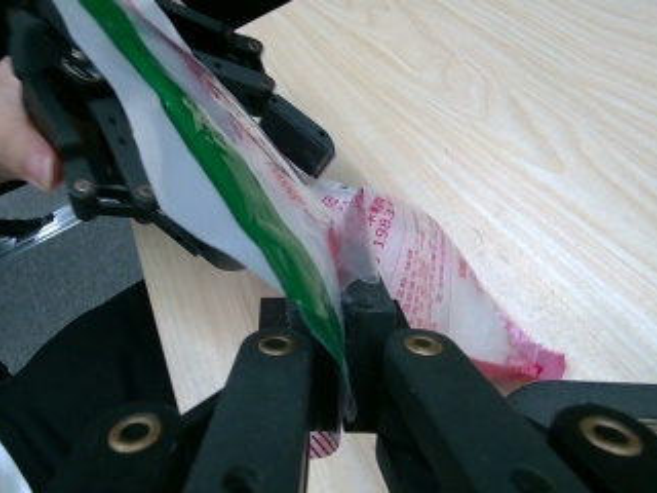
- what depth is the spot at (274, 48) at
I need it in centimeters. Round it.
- 38 cm.
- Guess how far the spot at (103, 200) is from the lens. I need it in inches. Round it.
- 6 in.
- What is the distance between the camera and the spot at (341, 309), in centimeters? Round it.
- 8 cm.
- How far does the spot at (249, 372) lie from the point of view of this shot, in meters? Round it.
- 0.07 m.
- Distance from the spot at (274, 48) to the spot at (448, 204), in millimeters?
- 222 mm.
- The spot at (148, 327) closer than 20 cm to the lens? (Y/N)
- N.
